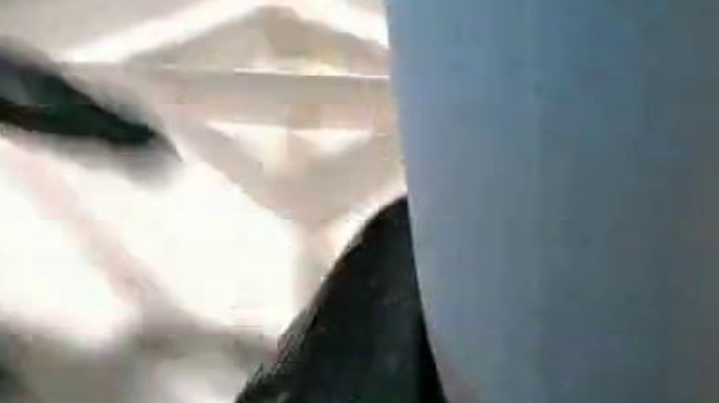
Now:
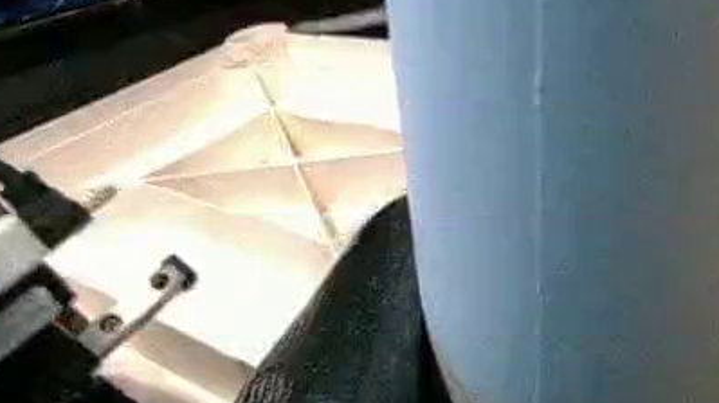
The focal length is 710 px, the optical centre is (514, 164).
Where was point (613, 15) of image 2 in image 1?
moved
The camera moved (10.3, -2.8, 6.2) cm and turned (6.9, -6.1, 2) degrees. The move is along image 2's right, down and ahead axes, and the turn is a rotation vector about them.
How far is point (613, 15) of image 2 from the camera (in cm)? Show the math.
Same point in image 1: it moved, so can't triangulate
Depth by eye ≈ 4.6 cm
